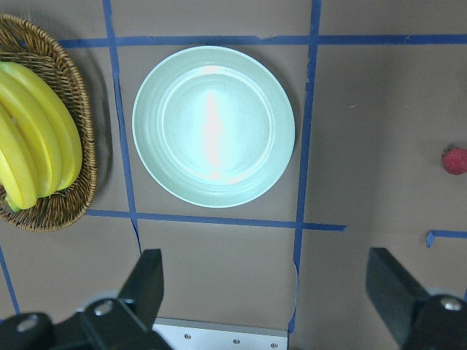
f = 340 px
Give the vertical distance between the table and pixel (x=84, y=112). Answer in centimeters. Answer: 3.3 cm.
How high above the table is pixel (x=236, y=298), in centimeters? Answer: 0.0 cm.
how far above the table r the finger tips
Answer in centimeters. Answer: 28.0 cm.
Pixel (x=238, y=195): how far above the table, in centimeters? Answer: 2.0 cm.
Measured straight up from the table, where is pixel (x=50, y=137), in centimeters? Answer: 6.9 cm.
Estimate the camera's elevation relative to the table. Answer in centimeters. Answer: 41.5 cm.
